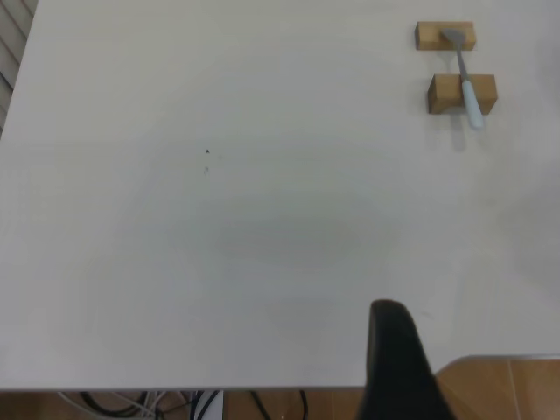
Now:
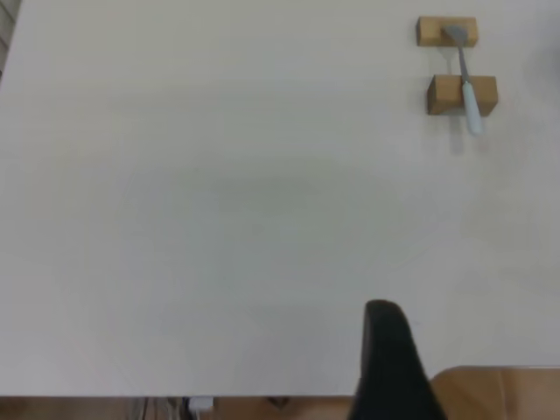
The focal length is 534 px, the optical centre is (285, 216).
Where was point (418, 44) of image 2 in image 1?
[417, 48]
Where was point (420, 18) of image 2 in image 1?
[418, 24]
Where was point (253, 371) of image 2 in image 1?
[259, 363]
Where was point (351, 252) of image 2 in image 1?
[356, 245]
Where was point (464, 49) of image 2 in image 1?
[462, 51]
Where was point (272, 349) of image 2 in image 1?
[278, 341]
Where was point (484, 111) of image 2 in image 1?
[484, 108]
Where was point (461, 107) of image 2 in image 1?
[461, 104]
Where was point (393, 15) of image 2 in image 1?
[392, 22]
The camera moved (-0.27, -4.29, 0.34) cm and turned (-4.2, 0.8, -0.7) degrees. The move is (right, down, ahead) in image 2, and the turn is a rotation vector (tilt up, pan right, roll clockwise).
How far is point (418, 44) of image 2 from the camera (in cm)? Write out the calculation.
Same point in image 1: (417, 48)
Lens distortion: small
With the camera's turn undone = (417, 48) rotated by (4.2, -0.8, 0.7) degrees = (415, 6)
Disparity in y = 6 - 44 = -38 px
Pixels from centre = 6 - 216 = -210 px
Depth = (focal length · move down - pixels from centre · move ahead) / disparity = (534 · (-4.29) - (-210) · 0.34) / (-38) = (-2290.86 - (-71.4)) / (-38) = -2219.46 / (-38) = 58.4 cm
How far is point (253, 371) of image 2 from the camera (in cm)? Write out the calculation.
Same point in image 1: (259, 363)
Lens distortion: small
With the camera's turn undone = (259, 363) rotated by (4.2, -0.8, 0.7) degrees = (250, 321)
Disparity in y = 321 - 371 = -50 px
Pixels from centre = 321 - 216 = 105 px
Depth = (focal length · move down - pixels from centre · move ahead) / disparity = (534 · (-4.29) - 105 · 0.34) / (-50) = (-2290.86 - 35.7) / (-50) = -2326.56 / (-50) = 46.5 cm
